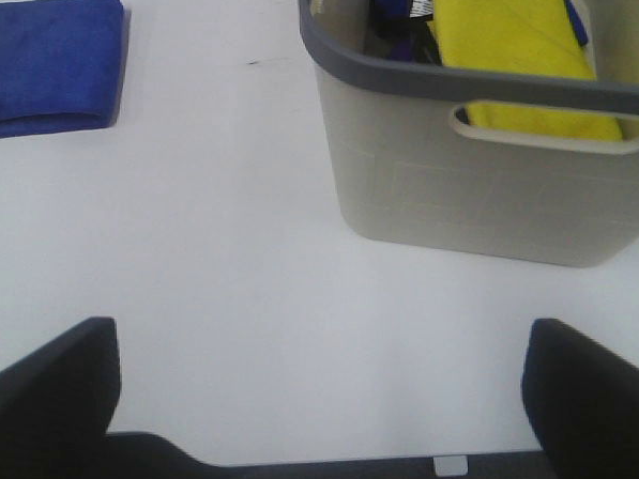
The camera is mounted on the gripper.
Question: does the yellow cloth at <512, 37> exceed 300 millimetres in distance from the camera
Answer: Yes.

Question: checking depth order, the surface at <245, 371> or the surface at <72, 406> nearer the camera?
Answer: surface at <72, 406>

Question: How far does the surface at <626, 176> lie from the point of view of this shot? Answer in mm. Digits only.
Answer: 280

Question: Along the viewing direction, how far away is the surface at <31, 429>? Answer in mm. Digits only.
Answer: 86

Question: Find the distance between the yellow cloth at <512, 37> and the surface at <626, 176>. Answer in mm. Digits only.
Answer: 205

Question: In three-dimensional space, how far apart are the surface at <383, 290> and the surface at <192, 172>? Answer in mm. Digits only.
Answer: 196

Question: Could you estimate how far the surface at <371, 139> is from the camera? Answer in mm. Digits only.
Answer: 286

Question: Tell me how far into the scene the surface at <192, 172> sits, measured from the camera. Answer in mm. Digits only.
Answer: 467

